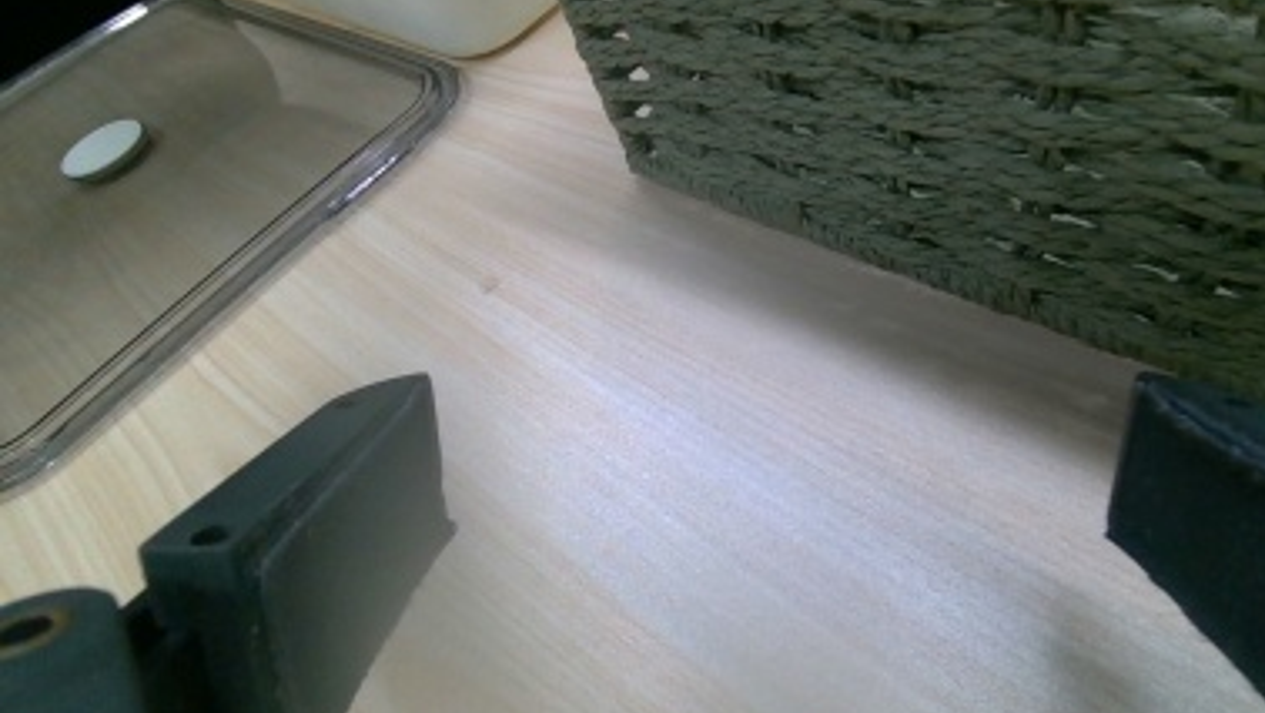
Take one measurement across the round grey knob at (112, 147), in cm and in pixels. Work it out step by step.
True span ≈ 3.7 cm
Edges: (69, 177), (147, 125)
Apparent span = √((147 - 69)² + (177 - 125)²) = 94 px
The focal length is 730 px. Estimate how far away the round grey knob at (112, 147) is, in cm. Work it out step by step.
Distance from the camera = focal length · true span / apparent span = 730 · 3.7 / 94 = 28.7 cm
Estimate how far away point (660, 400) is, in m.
0.165
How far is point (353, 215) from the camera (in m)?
0.239
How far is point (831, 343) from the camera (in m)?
0.161
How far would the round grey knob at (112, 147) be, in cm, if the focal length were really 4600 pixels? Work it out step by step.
Distance from the camera = focal length · true span / apparent span = 4600 · 3.7 / 94 = 181.1 cm
